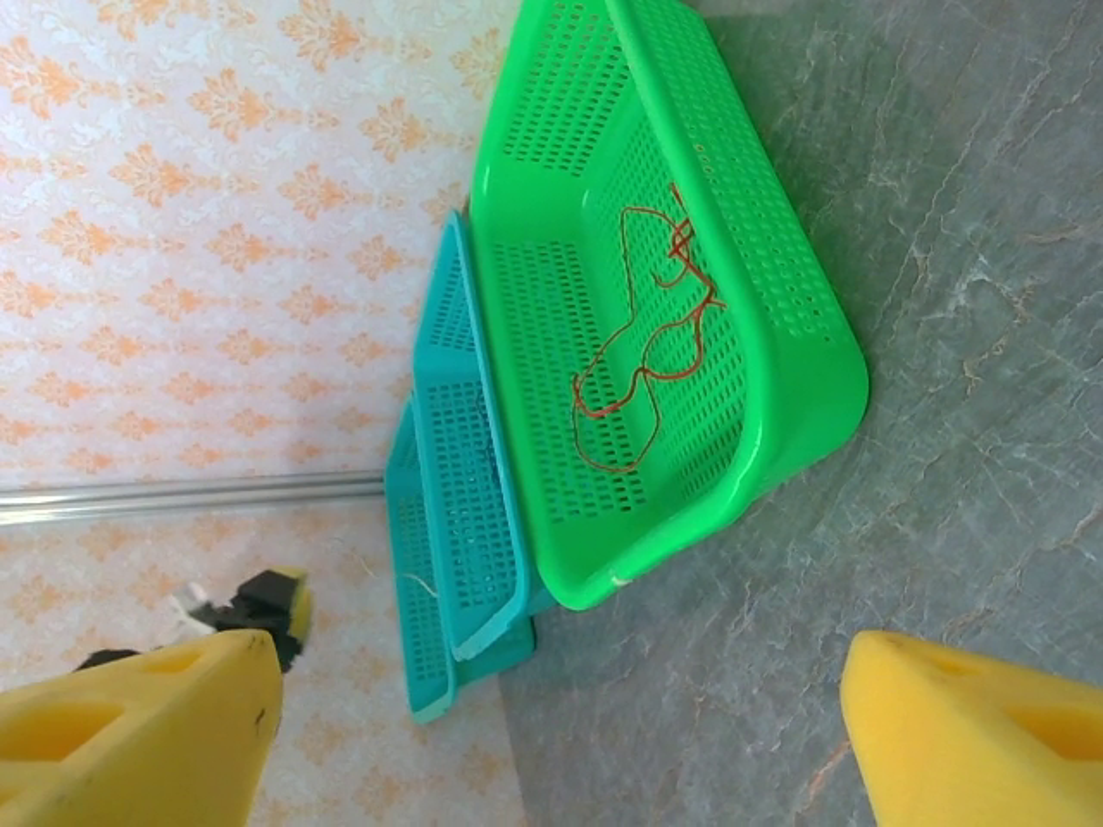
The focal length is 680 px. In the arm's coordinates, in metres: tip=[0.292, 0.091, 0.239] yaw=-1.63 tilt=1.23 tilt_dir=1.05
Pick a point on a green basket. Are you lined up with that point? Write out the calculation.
Green basket: at (810, 293)
Spot straight below the gripper: right of the image
Offset right in the image ~ -0.159 m
Offset up in the image ~ 0.084 m
Image right, in the arm's axes = (cos(yaw), sin(yaw)) = (cos(-1.63), sin(-1.63)) = (-0.059, -0.998)
Image up, in the arm's axes = (-sin(yaw), cos(yaw)) = (0.998, -0.059)
Move = offset right * image right + offset up * image up = -0.159 * (-0.059, -0.998) + 0.084 * (0.998, -0.059) = (0.093, 0.154) m
New position = tip + move = (0.292, 0.091) + (0.093, 0.154) = (0.385, 0.245) m
Distance to move = sqrt(0.093**2 + 0.154**2) = 0.180 m
Lined up (within 0.02 m)? 0.180 >= 0.02, so no
